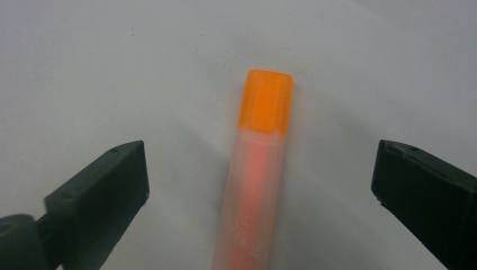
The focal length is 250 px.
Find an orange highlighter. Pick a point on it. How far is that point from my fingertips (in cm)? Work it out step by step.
Where the fingertips would meet: pixel (257, 148), depth: about 11.2 cm
Orange highlighter: pixel (255, 191), depth: about 12.6 cm
Ahead = object depth - fingertip depth = 12.6 - 11.2 = 1.4 cm
Right of the fingertips: about 0.0 cm
Down from the fingertips: about 2.3 cm
Straight-line distance = sqrt(ahead^2 + right^2 + down^2) = sqrt(1.4^2 + 0.0^2 + 2.3^2) = 2.7 cm
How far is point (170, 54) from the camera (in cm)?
15.8
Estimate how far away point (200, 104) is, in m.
0.15
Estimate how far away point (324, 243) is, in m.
0.12
